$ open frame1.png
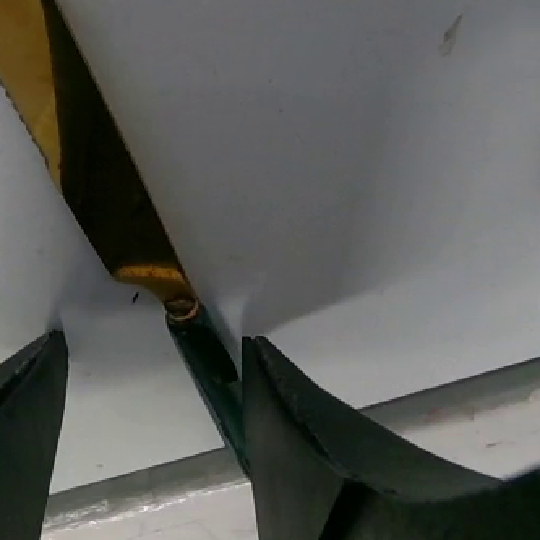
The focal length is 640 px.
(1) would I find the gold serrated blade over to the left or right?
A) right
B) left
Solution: B) left
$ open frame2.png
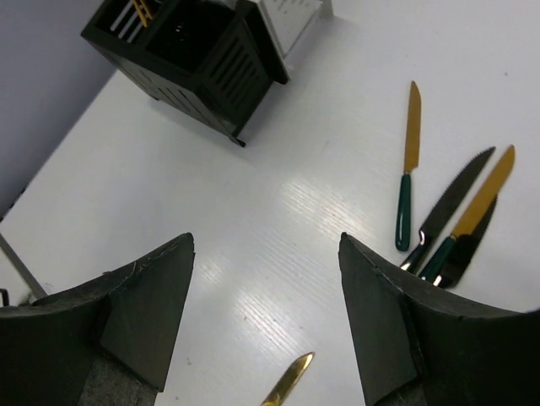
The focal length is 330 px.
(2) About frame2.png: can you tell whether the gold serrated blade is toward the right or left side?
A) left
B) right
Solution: B) right
